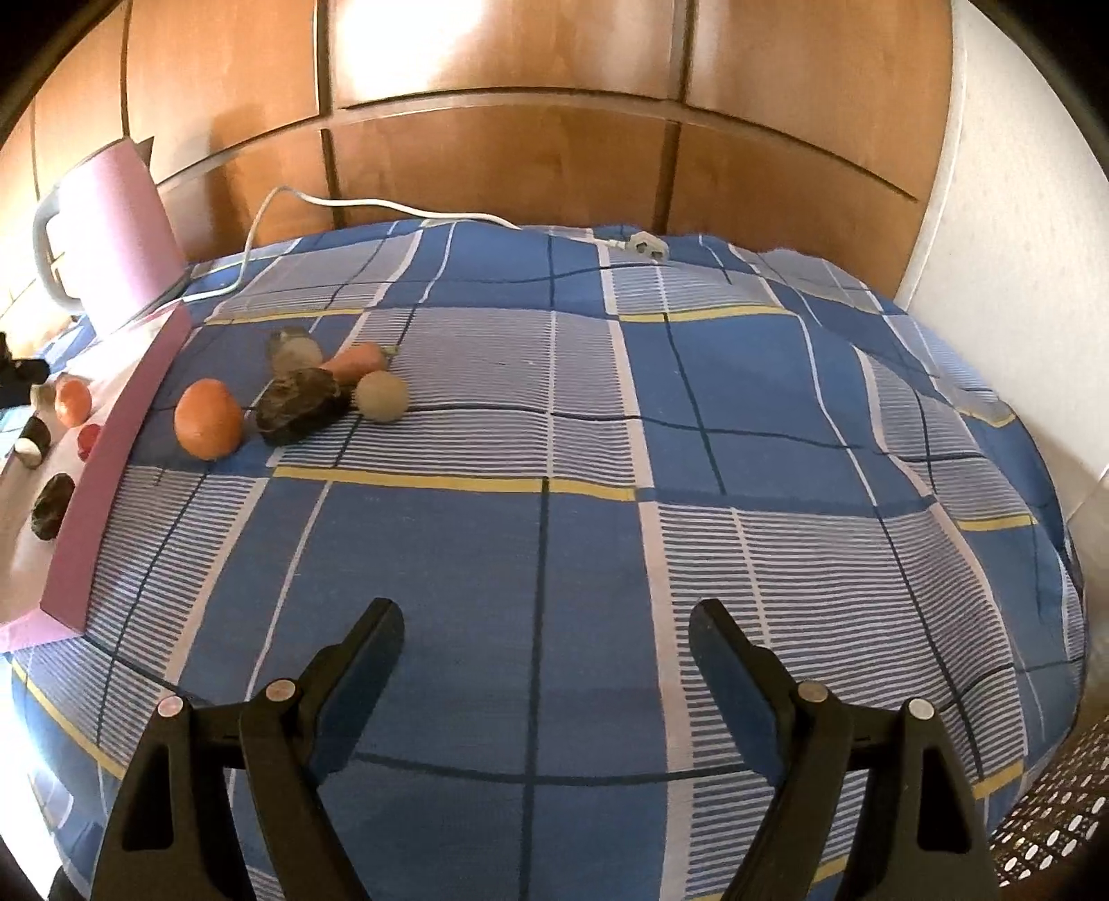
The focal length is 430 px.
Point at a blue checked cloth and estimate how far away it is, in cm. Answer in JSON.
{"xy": [624, 486], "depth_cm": 17.1}
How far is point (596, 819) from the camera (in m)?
0.087
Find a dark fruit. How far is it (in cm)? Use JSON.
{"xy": [302, 413], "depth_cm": 16.7}
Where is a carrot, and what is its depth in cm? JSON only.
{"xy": [357, 361], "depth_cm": 20.0}
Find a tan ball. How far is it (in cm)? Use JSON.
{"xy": [382, 396], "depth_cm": 18.0}
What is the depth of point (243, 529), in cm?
14.4
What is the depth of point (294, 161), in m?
0.329
